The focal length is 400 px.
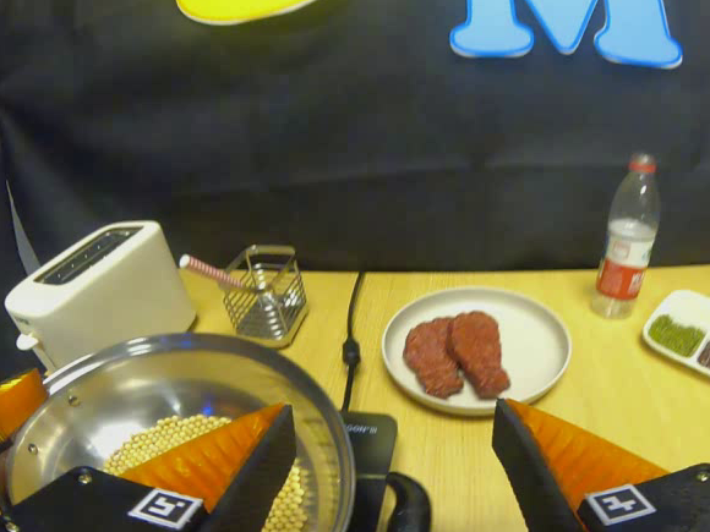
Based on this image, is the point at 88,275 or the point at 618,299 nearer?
the point at 88,275

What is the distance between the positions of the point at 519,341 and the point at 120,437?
40.9 centimetres

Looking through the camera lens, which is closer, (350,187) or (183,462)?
(183,462)

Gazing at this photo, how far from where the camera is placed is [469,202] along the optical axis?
521 mm

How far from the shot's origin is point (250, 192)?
1.881 feet

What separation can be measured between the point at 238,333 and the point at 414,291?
24.0cm

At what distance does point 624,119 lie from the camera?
40.8cm

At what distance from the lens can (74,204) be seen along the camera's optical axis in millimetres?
562

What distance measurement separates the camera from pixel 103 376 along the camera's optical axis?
266 mm

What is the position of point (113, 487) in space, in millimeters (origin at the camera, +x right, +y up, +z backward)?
(-62, -63, -69)

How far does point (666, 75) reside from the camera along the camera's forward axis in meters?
0.354

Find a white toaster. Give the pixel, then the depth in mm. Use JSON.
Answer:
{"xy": [99, 290], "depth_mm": 311}

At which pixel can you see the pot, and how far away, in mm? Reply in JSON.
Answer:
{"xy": [93, 412], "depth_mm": 249}

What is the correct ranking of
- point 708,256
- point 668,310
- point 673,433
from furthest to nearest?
point 708,256, point 668,310, point 673,433

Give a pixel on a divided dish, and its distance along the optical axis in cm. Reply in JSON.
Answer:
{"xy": [705, 333], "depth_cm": 32.3}

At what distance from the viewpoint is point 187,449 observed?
10.6cm

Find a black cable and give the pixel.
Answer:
(350, 344)

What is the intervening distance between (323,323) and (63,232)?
53.6 cm

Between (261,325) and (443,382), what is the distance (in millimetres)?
219

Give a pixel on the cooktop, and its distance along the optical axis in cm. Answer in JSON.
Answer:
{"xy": [369, 443], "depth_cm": 26.6}

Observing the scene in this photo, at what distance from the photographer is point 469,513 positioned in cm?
23.8

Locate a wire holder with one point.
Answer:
[265,296]

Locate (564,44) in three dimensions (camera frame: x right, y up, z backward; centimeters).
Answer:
(26.9, 33.0, -38.2)
